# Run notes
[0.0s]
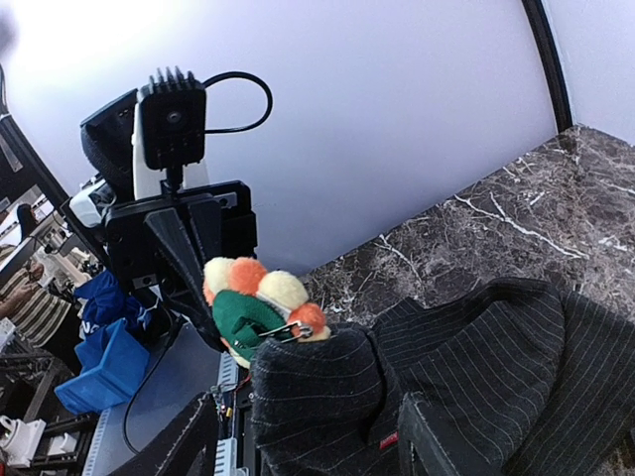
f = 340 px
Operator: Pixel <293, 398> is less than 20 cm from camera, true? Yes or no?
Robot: yes
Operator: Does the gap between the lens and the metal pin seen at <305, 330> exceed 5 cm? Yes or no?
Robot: yes
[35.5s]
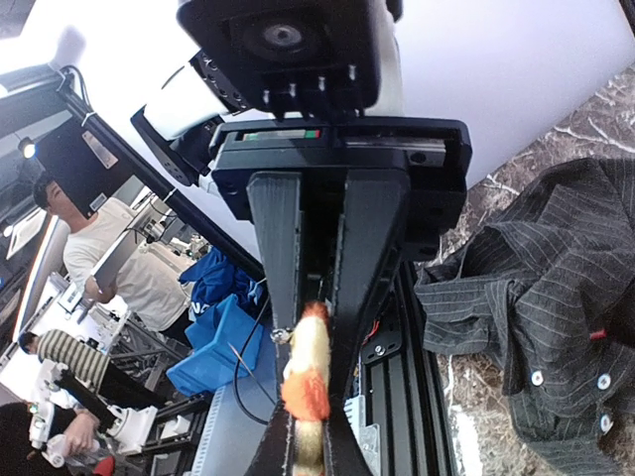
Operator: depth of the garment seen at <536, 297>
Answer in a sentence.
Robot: Its depth is about 22.3 cm.
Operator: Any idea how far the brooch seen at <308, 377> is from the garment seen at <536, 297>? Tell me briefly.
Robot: ~22.7 cm
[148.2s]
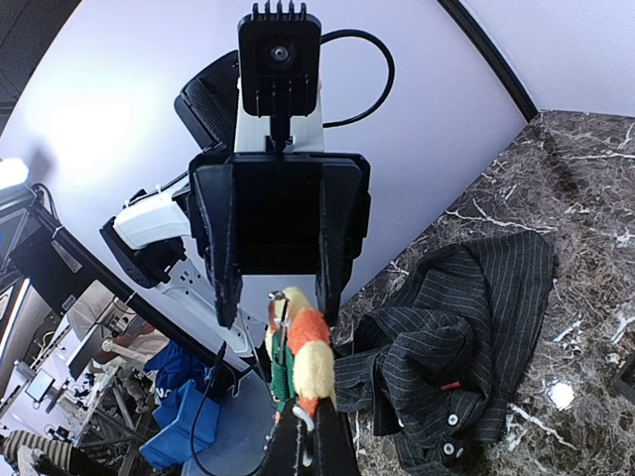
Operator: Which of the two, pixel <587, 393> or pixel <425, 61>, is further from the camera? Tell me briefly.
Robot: Probably pixel <425, 61>.
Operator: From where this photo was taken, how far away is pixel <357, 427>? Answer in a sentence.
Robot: It's roughly 44.6 cm from the lens.
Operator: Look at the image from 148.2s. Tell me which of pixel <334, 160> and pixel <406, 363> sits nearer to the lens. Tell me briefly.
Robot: Should be pixel <334, 160>.
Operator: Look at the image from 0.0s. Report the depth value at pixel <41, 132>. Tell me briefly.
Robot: Estimated at 50.3 cm.
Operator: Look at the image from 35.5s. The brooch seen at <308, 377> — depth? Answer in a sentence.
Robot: I'd say 8.2 cm.
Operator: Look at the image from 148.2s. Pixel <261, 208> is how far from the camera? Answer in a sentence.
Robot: It's 18.4 cm away.
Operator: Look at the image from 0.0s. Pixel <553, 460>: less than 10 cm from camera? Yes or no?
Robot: no
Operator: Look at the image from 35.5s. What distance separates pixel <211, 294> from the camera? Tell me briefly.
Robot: Estimated at 77.2 cm.
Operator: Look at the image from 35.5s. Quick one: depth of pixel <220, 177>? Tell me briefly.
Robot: Looks like 12.3 cm.
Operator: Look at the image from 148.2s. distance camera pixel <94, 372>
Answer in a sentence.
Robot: It's 315.7 cm away.
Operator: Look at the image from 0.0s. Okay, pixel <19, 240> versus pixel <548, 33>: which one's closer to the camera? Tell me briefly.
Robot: Pixel <548, 33>.
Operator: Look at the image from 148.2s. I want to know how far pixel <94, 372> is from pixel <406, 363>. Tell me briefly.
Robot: Around 406.9 cm.
